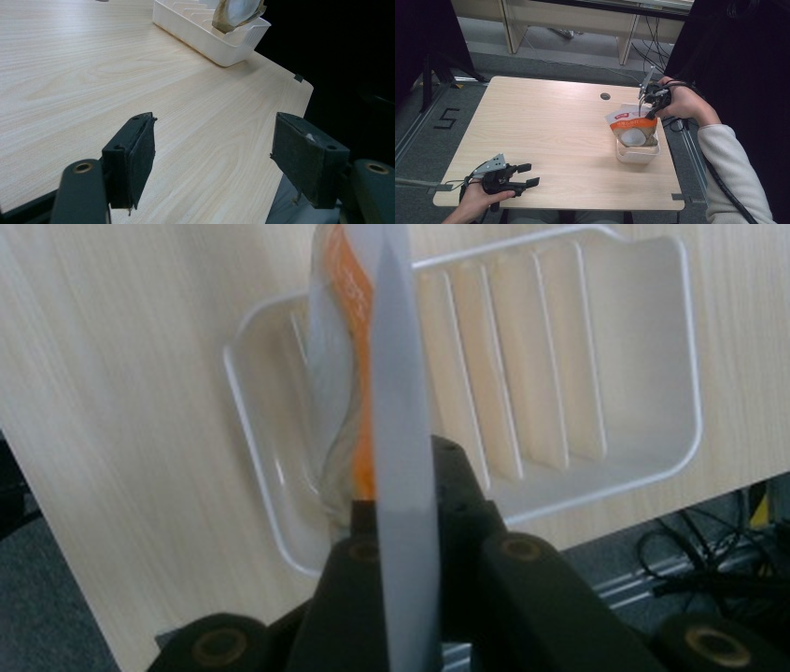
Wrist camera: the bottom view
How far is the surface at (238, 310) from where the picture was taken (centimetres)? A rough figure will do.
29 centimetres.
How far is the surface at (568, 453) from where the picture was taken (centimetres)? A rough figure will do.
30 centimetres.
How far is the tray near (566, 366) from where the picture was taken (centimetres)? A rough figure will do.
28 centimetres.
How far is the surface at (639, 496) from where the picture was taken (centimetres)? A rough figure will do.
38 centimetres.
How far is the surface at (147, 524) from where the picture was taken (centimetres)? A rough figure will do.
31 centimetres.
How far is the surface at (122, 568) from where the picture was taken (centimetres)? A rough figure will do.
31 centimetres.
